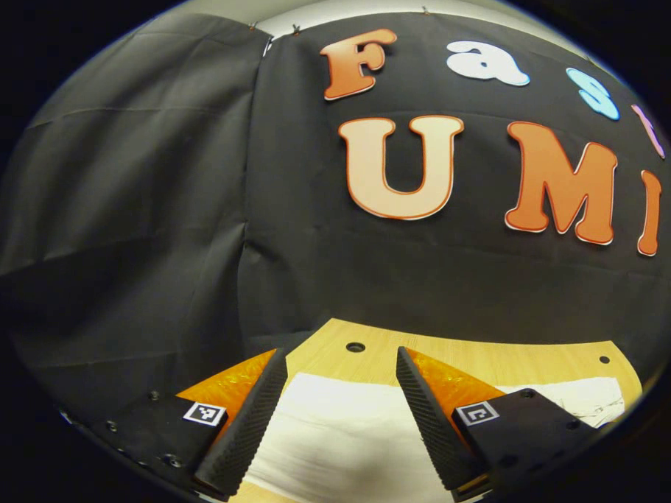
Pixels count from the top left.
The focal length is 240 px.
Measured in 3D, the distance from the point at (395, 123) to the point at (322, 298) is 623 millimetres.
Relative to the camera, the point at (241, 409) sits at a depth of 74 millimetres.
From the look of it, the point at (322, 298) is 728 millimetres from the camera.
In camera coordinates, the point at (241, 101) has a depth of 621 millimetres.
The distance from the point at (245, 124) to the point at (241, 101) is 111 millimetres.
